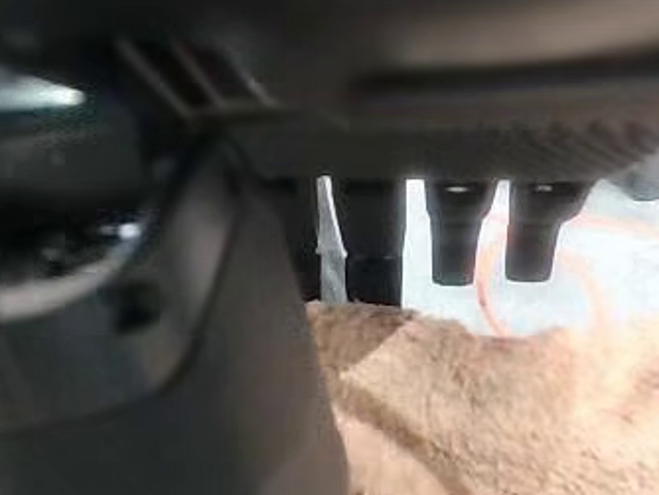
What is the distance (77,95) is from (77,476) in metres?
0.032

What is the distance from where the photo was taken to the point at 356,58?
5.2 cm

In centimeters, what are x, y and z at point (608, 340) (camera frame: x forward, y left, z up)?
(11.8, -5.9, -1.9)

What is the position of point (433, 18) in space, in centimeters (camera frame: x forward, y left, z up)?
(4.9, -0.8, 1.8)

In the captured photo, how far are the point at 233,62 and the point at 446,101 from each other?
1.8 cm

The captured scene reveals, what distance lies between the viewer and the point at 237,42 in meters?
0.052

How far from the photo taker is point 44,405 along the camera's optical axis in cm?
4.8

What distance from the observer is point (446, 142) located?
2.46 inches

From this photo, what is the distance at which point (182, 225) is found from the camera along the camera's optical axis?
2.03 inches

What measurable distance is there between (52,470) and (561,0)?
55 mm

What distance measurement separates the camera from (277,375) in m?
0.060

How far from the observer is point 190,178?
5.3cm

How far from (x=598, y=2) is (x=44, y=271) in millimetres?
46

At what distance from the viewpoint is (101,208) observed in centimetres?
5.2

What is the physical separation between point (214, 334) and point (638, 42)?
0.141ft

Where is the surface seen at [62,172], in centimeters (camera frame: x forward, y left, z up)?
(5.2, 2.1, 0.6)

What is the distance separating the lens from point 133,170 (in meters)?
0.052
